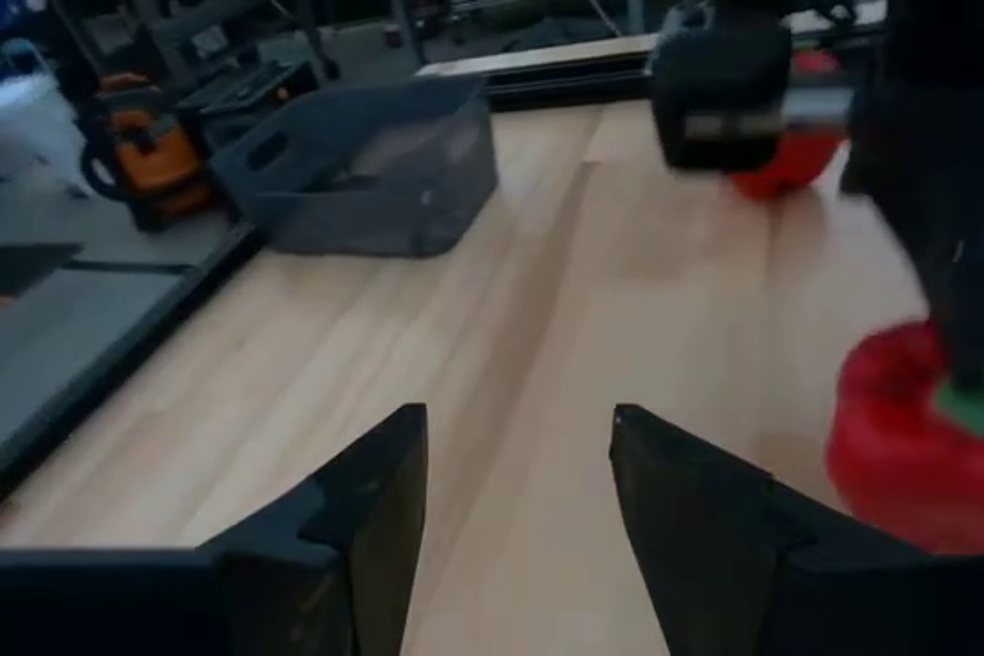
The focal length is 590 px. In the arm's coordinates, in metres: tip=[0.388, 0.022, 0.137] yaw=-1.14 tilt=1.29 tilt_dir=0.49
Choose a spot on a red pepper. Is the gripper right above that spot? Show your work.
Red pepper: at (946, 485)
Spot straight below the gripper: below the picture
Offset right in the picture ≈ 0.101 m
Offset up in the picture ≈ 0.021 m
Picture right, in the arm's axes = (cos(yaw), sin(yaw)) = (cos(-1.14), sin(-1.14)) = (0.418, -0.909)
Picture up, in the arm's axes = (-sin(yaw), cos(yaw)) = (0.909, 0.418)
Move = offset right × picture right + offset up × picture up = 0.101 × (0.418, -0.909) + 0.021 × (0.909, 0.418) = (0.061, -0.083) m
Target = tip + move = (0.388, 0.022) + (0.061, -0.083) = (0.449, -0.061) m
Distance to move = √(0.061² + (-0.083)²) = 0.103 m
Lined up (within 0.02 m)? 0.103 ≥ 0.02, so no
